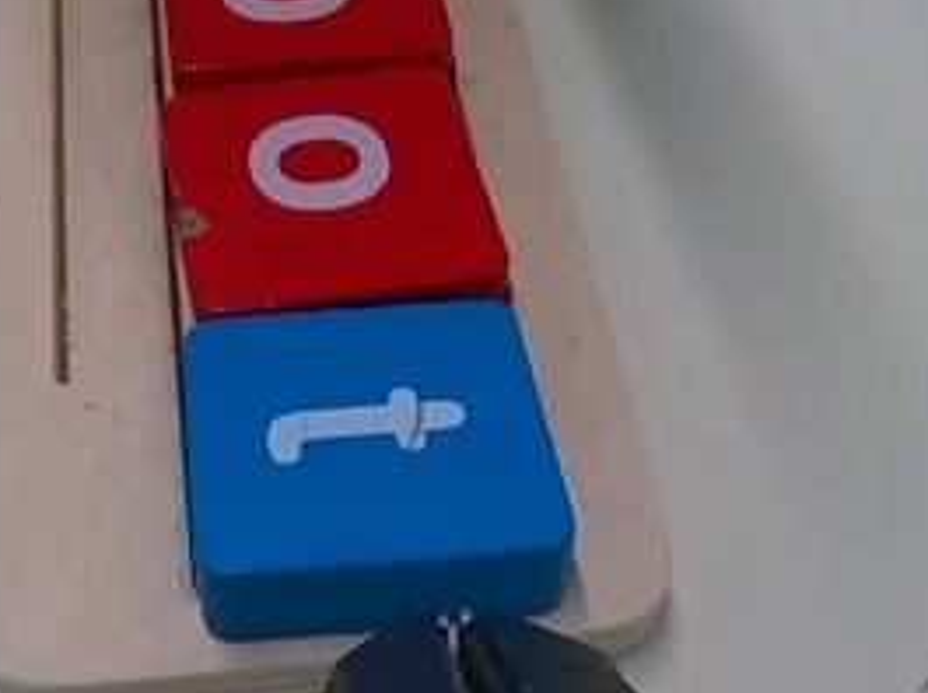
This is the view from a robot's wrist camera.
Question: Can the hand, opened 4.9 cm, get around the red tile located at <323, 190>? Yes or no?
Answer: yes

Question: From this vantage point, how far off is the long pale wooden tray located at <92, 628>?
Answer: roughly 12.4 cm

